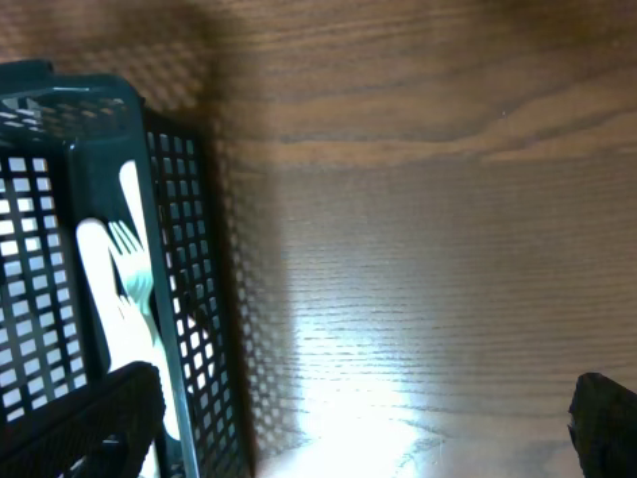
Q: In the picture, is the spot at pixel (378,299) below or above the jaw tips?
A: above
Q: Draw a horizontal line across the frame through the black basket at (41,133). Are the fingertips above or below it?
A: below
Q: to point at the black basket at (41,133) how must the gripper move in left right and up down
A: 19.6 centimetres left; 2.2 centimetres up
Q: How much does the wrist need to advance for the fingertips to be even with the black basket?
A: 19.3 centimetres
